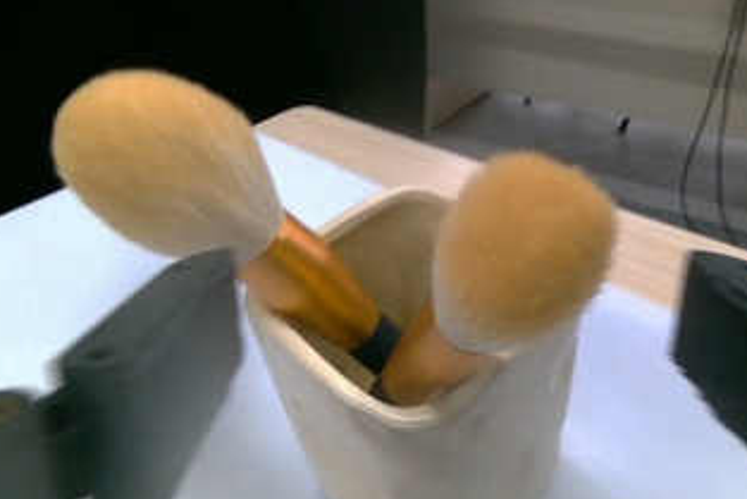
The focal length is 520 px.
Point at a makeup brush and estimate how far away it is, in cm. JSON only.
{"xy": [523, 239], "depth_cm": 8.3}
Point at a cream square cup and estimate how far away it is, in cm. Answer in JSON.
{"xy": [442, 461], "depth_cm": 12.5}
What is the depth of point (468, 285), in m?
0.085
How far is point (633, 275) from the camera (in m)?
0.324
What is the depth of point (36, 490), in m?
0.053
